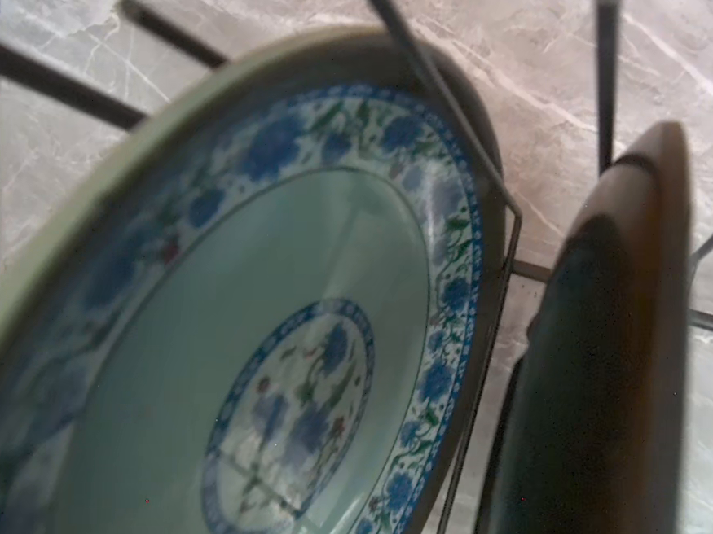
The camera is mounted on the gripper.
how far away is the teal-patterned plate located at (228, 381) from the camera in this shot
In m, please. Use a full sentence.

From the lens, the teal-patterned plate located at (228, 381) is about 0.102 meters away.

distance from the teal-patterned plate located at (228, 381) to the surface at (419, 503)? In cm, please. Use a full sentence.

The teal-patterned plate located at (228, 381) and the surface at (419, 503) are 9.9 centimeters apart.

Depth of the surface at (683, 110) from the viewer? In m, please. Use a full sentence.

The surface at (683, 110) has a depth from the camera of 0.169 meters.

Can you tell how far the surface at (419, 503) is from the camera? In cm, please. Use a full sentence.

The surface at (419, 503) is at a depth of 17.4 centimeters.

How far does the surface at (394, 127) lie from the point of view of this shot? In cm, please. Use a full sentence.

The camera is separated from the surface at (394, 127) by 10.8 centimeters.

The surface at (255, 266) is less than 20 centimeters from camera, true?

Yes

